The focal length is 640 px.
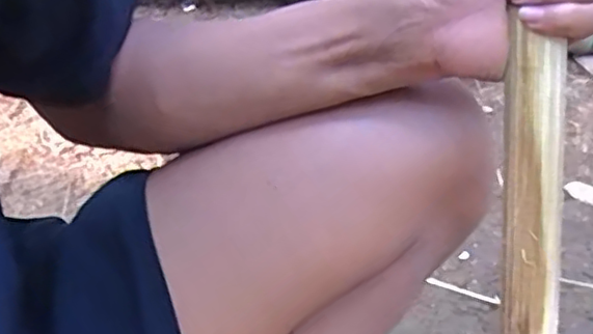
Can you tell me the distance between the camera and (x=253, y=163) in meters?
0.362

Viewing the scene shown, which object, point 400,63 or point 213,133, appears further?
point 213,133

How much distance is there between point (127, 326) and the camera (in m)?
0.364

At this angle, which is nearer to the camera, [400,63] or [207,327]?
[400,63]

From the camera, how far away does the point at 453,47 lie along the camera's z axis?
0.984 ft

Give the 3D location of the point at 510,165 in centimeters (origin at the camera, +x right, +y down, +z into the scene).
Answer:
(10.8, -0.1, 31.6)

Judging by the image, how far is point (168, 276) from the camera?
365 millimetres

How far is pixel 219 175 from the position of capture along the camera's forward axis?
370 mm

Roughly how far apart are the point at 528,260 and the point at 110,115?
252mm

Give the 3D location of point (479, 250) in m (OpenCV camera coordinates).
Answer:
(0.244, 0.112, 0.844)

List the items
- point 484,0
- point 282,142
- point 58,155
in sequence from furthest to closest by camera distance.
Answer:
point 58,155 > point 282,142 > point 484,0

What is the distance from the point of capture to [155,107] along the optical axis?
14.59 inches

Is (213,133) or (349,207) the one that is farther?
(213,133)

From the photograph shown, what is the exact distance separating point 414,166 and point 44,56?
19.5 cm

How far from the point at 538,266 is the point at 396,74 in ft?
0.395

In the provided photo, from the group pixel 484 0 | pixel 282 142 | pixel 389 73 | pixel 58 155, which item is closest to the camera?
pixel 484 0

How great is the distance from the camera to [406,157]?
330 millimetres

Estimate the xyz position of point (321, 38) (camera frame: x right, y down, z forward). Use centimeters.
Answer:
(1.3, -6.7, 33.2)

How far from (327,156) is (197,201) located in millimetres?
80

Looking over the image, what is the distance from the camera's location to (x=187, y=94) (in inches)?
14.47

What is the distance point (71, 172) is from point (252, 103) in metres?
0.599

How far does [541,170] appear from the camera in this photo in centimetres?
30.9

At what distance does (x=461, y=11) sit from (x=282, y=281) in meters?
0.172
